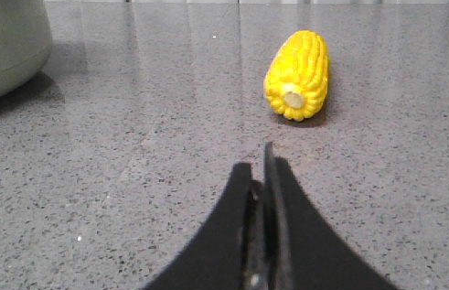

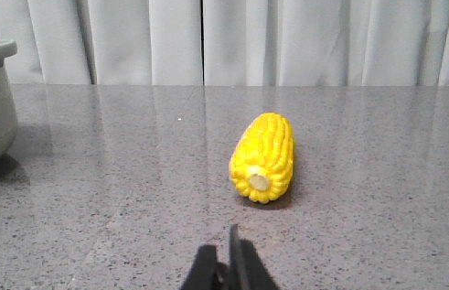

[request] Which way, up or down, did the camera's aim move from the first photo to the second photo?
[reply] up
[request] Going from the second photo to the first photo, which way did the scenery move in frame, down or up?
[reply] up
